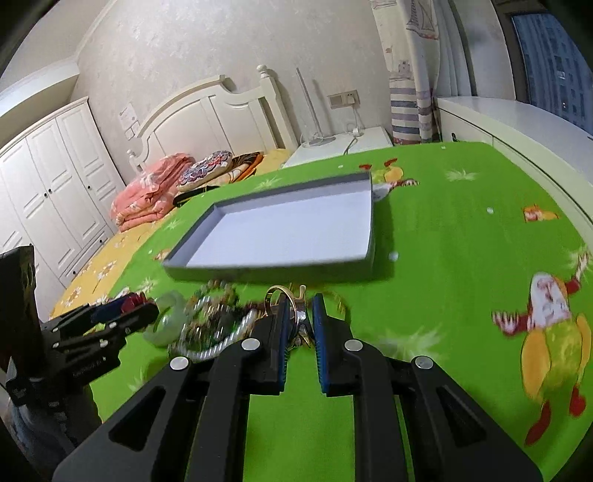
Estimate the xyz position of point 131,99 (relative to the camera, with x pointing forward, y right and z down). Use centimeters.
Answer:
(126.4, -143.4, -125.6)

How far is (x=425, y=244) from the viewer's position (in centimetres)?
20.5

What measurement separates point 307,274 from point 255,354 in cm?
14.8

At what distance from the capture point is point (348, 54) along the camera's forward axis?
2.948ft

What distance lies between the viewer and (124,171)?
1825 millimetres

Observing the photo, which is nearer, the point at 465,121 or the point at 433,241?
the point at 433,241

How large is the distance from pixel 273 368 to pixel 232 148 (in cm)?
158.2

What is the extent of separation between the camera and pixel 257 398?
14.6 centimetres

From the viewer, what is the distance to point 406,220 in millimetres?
243

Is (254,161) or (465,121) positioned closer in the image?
(465,121)

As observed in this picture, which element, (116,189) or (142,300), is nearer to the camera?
(142,300)

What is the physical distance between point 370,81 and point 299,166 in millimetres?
948

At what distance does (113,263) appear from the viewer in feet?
3.310

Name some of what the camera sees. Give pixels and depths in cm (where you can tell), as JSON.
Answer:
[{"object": "wardrobe", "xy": [56, 185]}, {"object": "pale green bangle", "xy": [169, 323]}, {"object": "tray", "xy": [267, 273], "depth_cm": 22.9}, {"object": "green cartoon-print cloth", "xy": [445, 230], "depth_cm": 20.8}]

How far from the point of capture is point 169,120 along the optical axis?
4.344 feet

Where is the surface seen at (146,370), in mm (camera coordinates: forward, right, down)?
(193, -178, 147)

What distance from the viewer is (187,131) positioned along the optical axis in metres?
1.374

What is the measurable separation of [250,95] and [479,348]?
1.468 meters
